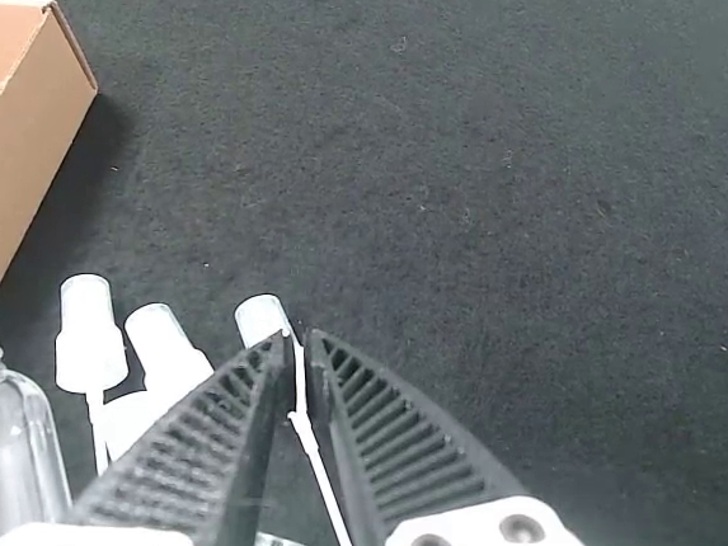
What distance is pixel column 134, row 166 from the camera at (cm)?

About 26.2 cm

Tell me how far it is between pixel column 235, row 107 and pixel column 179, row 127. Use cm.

About 2.9 cm

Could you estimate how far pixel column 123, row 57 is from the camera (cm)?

About 30.1 cm

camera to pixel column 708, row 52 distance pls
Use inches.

About 11.3 in

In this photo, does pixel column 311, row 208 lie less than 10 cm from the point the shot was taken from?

No

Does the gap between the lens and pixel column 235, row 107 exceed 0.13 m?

Yes

